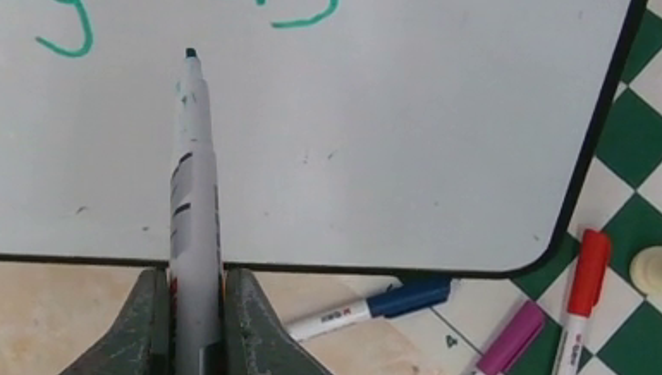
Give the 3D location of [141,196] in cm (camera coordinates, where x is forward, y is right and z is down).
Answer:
(33.2, -8.7, 0.4)

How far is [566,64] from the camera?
27.9cm

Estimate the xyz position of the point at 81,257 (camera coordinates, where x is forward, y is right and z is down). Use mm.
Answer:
(362, -126, 35)

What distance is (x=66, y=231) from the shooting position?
349 millimetres

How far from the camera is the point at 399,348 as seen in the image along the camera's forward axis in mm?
384

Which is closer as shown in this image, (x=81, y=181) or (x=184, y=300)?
(x=184, y=300)

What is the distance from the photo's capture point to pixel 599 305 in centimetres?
38.6

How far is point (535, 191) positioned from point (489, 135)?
0.124ft

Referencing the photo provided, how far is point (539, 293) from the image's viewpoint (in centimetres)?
38.6

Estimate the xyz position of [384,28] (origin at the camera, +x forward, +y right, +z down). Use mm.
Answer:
(271, 18, -57)

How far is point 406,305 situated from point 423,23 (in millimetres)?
158

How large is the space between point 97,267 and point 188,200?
26.1cm

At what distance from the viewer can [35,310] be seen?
38.2 centimetres

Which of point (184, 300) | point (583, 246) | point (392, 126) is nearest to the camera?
point (184, 300)

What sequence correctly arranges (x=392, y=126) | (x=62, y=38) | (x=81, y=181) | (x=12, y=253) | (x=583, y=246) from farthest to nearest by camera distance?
1. (x=583, y=246)
2. (x=12, y=253)
3. (x=81, y=181)
4. (x=392, y=126)
5. (x=62, y=38)

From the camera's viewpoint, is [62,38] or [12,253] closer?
[62,38]

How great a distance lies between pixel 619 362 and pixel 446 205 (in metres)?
0.131

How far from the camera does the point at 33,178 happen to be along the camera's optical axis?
12.81 inches

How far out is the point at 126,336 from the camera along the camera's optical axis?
0.097 metres

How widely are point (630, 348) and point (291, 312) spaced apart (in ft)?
0.543

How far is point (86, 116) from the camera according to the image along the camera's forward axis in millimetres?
301

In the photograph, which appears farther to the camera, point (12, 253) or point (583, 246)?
point (583, 246)

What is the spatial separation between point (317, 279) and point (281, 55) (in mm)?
142
